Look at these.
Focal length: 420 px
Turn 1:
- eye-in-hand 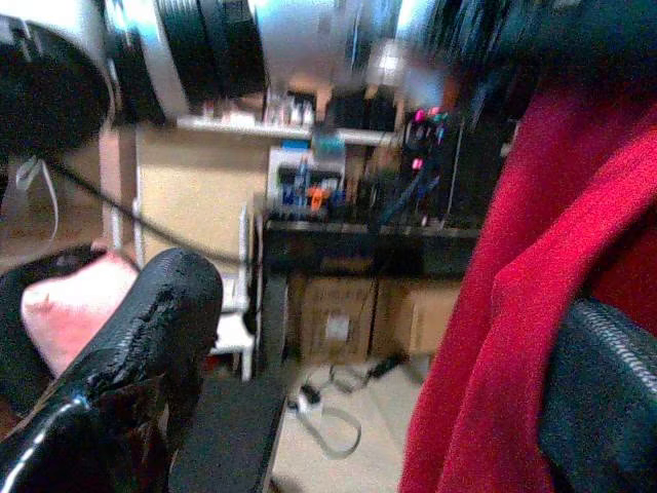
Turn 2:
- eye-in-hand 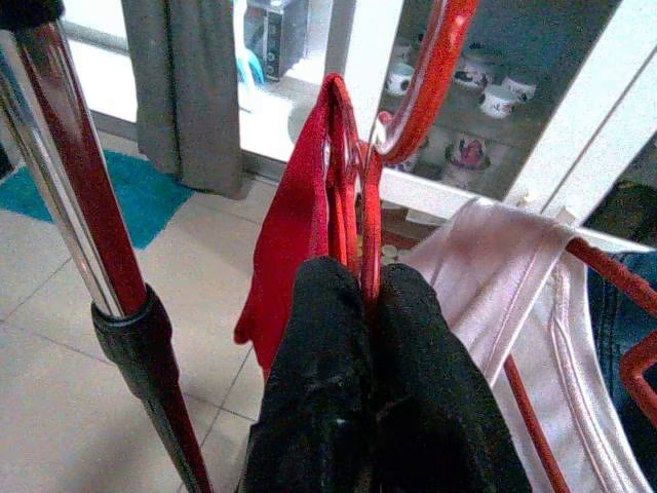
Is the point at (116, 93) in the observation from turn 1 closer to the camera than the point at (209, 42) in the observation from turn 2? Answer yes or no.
yes
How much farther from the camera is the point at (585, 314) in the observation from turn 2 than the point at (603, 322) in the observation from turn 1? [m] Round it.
0.11 m
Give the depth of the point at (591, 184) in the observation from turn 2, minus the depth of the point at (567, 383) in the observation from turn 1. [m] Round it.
0.55 m
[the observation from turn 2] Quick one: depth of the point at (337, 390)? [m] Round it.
roughly 0.06 m
